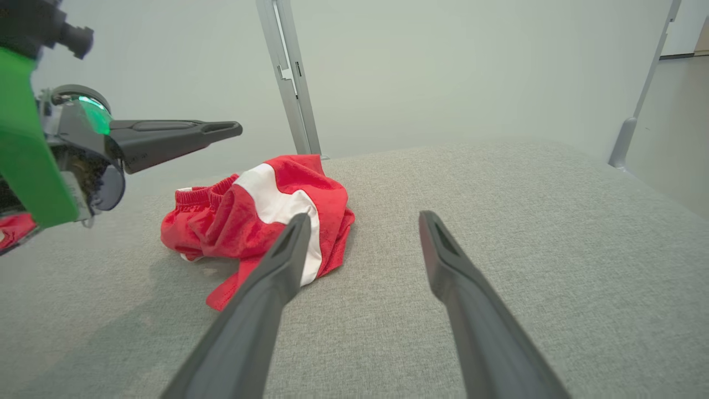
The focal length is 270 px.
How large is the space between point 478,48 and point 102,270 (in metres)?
0.852

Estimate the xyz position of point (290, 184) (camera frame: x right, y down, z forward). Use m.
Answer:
(-0.063, -0.016, 0.277)

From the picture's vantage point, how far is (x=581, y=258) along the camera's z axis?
23.4 centimetres

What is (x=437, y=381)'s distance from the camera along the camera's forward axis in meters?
0.176

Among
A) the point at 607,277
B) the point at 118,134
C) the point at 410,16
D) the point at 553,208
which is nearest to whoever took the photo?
the point at 118,134

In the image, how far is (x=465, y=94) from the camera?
0.745 metres

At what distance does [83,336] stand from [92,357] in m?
0.031

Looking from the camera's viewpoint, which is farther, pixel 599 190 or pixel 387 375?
pixel 599 190

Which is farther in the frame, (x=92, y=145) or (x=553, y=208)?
(x=553, y=208)

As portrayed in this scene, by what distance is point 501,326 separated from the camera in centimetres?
6.2

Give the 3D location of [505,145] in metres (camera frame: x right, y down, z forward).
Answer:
(0.254, -0.091, 0.454)

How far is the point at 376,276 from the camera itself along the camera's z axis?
0.244 metres

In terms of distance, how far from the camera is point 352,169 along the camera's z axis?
17.01 inches

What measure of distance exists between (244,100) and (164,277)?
0.579 meters

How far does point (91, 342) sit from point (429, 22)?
0.813 metres

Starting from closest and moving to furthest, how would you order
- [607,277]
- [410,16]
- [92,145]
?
[92,145], [607,277], [410,16]

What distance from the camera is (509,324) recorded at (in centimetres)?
6.3

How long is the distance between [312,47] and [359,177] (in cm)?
45.9

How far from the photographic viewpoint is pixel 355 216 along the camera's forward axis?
1.040 feet

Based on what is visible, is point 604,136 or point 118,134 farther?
point 604,136

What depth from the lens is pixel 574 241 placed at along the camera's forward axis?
0.250 meters

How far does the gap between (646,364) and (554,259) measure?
91 mm

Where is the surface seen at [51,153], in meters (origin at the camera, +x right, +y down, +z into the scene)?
(-0.146, -0.023, 0.126)
